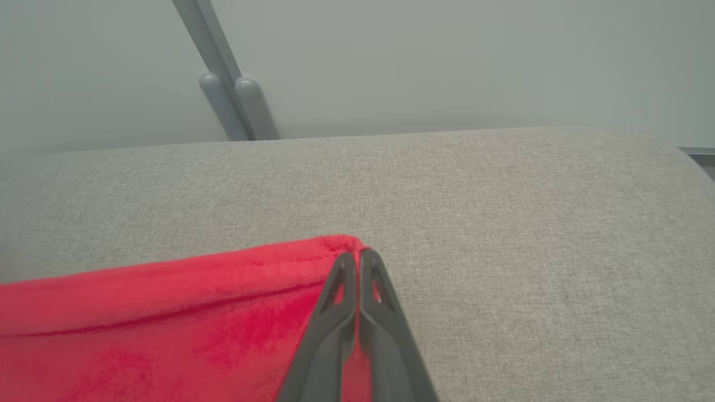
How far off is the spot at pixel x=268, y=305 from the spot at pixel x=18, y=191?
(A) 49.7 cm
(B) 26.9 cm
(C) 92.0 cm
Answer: B
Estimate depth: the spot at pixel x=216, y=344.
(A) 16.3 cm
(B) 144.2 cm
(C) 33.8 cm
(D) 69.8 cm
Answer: A
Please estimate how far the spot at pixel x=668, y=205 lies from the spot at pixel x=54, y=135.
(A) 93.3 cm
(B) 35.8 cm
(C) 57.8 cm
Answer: A
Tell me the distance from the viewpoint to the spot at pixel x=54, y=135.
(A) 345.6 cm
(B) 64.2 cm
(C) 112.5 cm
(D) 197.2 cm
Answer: B
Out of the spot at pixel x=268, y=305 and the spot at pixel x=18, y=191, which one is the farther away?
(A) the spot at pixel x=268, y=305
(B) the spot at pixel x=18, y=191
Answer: B
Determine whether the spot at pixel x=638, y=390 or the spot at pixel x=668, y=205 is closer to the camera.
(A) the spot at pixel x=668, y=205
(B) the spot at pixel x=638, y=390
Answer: B
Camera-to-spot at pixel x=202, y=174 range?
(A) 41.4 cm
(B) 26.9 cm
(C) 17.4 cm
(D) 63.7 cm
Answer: B
